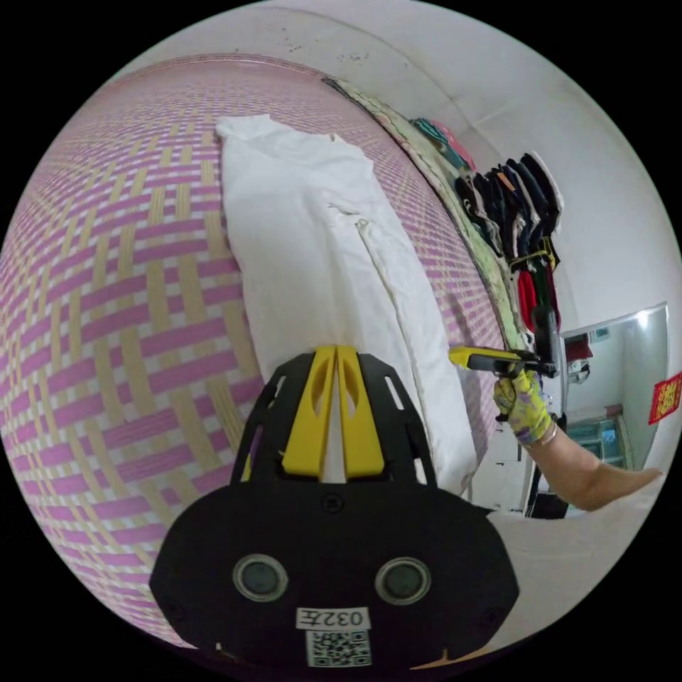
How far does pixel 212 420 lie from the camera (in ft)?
0.380

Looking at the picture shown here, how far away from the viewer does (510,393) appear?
9.83 inches

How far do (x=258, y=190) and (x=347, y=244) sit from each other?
11.7cm

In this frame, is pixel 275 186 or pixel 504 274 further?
pixel 504 274

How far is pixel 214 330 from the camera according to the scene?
0.129m

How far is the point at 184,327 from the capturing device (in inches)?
4.60

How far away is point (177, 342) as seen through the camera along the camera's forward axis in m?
0.112

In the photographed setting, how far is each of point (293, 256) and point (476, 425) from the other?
42.7 centimetres

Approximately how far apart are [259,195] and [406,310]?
0.220 meters

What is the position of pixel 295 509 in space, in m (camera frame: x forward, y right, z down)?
(0.043, -0.013, 0.044)

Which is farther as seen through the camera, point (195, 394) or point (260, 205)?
point (260, 205)

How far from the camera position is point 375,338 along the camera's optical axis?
0.206m

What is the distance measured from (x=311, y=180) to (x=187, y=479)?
12.98 inches

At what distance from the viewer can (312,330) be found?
6.70 inches

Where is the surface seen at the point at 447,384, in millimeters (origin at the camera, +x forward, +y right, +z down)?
(273, 158, 56)

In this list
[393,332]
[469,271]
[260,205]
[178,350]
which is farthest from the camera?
[469,271]

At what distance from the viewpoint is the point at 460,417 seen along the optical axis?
288 mm

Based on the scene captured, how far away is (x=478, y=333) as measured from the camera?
41.3 centimetres

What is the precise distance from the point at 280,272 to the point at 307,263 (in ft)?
0.098

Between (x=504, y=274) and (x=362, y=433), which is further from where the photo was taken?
(x=504, y=274)

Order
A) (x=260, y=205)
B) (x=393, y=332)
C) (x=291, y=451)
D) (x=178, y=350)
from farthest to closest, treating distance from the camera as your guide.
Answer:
1. (x=393, y=332)
2. (x=260, y=205)
3. (x=178, y=350)
4. (x=291, y=451)

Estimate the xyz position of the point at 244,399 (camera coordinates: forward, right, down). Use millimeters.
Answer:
(132, -71, 38)

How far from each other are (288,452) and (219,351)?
0.333 feet
